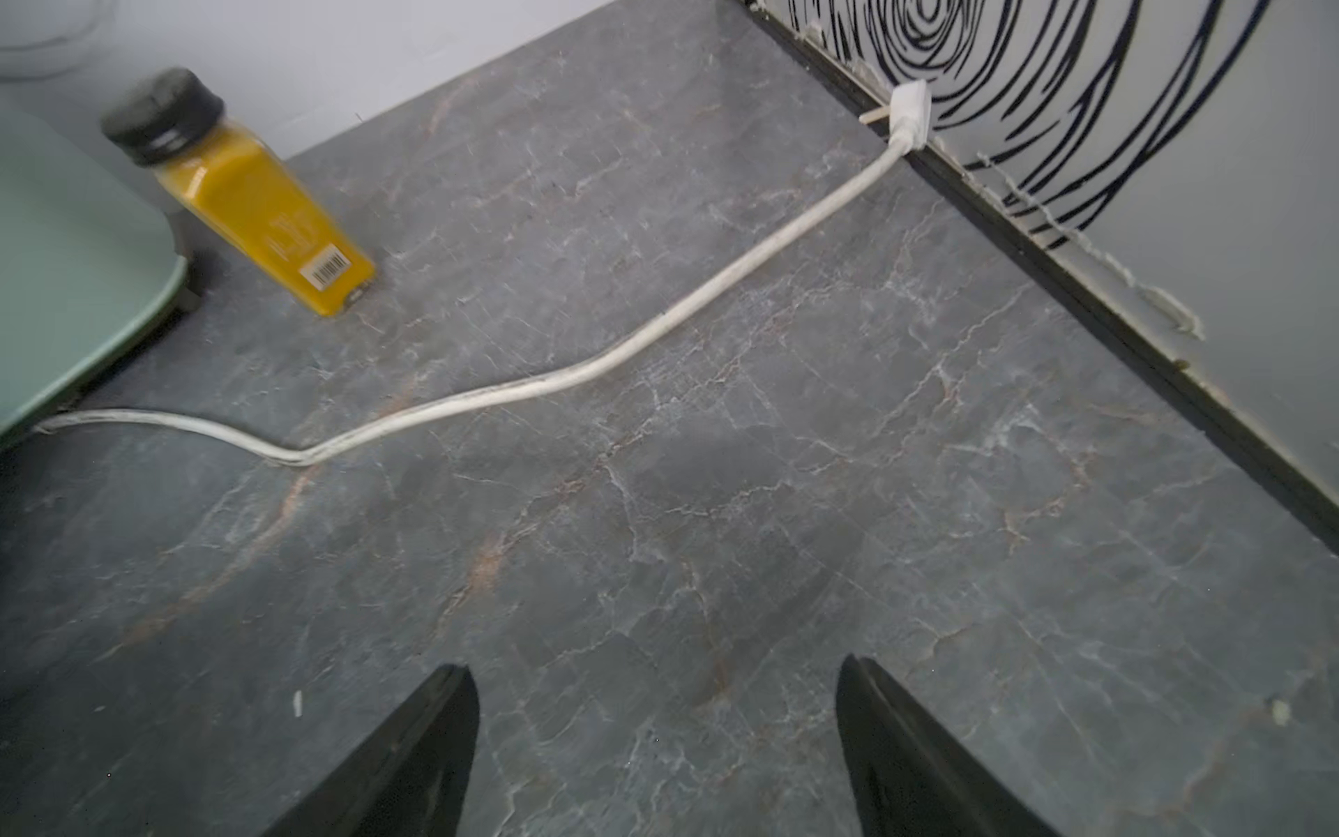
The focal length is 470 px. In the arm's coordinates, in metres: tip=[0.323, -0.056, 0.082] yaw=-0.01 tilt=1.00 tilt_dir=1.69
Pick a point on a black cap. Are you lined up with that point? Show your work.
Black cap: at (169, 111)
Where the gripper would land if it went straight down: (699, 693)
Error right in the image ≈ -0.198 m
Error up in the image ≈ 0.190 m
Image right, in the arm's axes = (cos(yaw), sin(yaw)) = (cos(-0.01), sin(-0.01)) = (1.000, -0.010)
Image up, in the arm's axes = (-sin(yaw), cos(yaw)) = (0.010, 1.000)
Move = error right × image right + error up × image up = -0.198 × (1.000, -0.010) + 0.190 × (0.010, 1.000) = (-0.196, 0.192) m
Goal = tip + move = (0.323, -0.056) + (-0.196, 0.192) = (0.127, 0.136) m
Length of the move = √((-0.196)² + 0.192²) = 0.274 m
Lined up (within 0.02 m)? 0.274 ≥ 0.02, so no
